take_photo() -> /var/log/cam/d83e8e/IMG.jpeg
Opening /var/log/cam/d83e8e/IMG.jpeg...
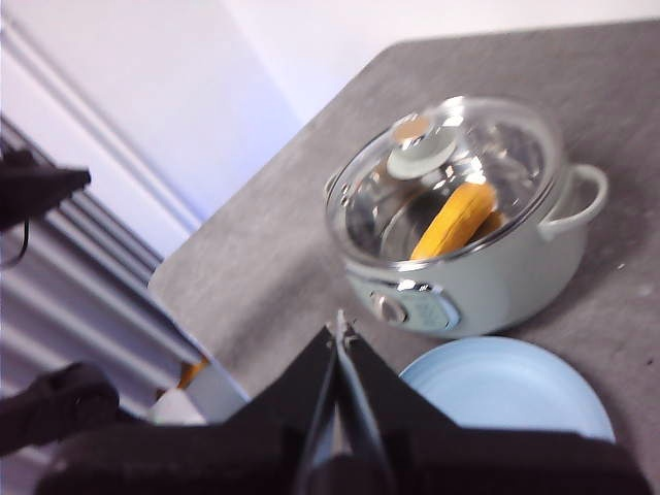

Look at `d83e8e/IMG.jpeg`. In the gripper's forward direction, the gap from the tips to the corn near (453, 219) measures 348 millimetres.
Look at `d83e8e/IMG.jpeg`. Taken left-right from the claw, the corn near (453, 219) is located 122 millimetres to the right.
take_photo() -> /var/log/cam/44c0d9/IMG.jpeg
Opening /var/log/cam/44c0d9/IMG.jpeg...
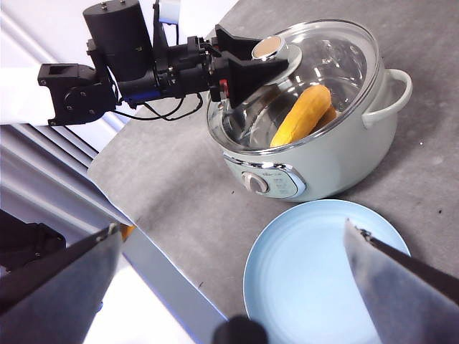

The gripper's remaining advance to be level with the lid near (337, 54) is 373 millimetres.
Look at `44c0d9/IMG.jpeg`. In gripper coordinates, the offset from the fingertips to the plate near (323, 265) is 110 millimetres to the right, 185 millimetres down and 219 millimetres forward.
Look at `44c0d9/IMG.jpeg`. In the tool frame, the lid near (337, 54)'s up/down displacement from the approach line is 61 millimetres up.
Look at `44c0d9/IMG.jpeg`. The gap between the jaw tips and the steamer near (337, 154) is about 276 millimetres.
